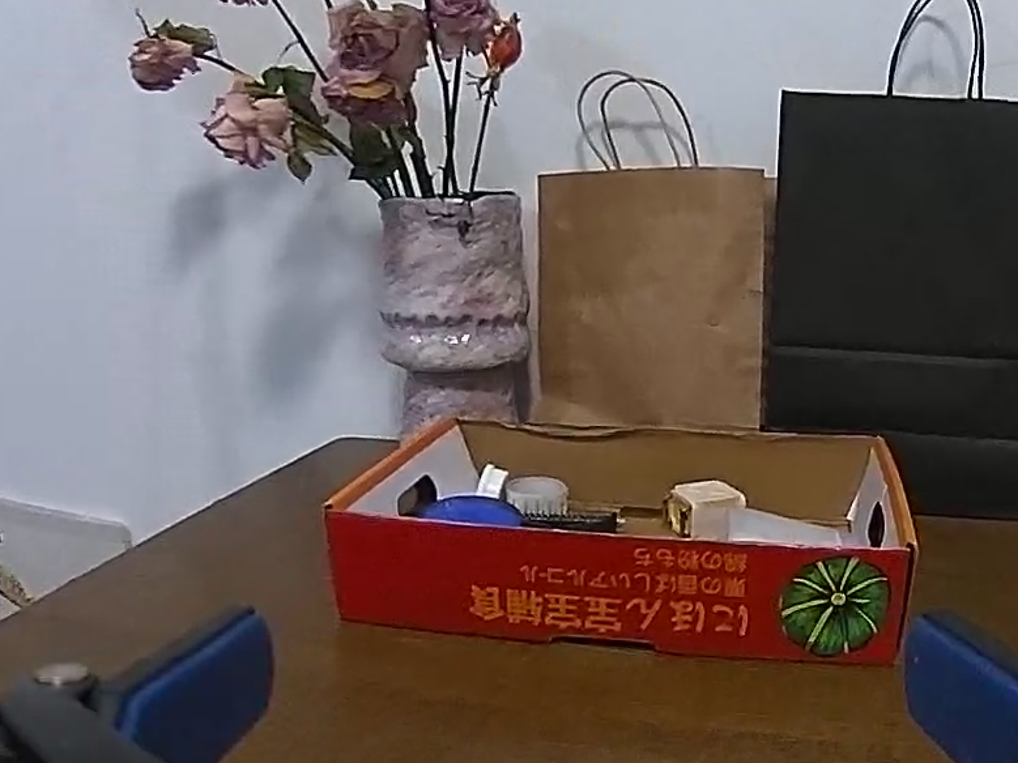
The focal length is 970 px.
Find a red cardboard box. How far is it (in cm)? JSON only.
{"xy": [833, 601], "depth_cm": 49.0}
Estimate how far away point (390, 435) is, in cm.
98.7
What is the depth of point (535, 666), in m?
0.504
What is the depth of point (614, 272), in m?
0.828
